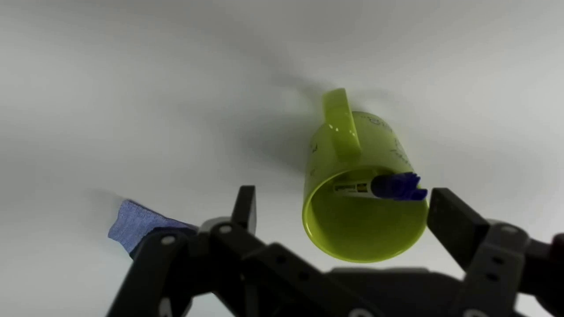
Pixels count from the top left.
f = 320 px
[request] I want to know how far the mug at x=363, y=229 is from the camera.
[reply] approximately 271 mm
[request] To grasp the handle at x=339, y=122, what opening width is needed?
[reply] approximately 16 mm
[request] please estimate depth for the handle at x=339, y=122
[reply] approximately 211 mm
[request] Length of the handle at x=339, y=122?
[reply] approximately 51 mm
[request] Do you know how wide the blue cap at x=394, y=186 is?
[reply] approximately 16 mm
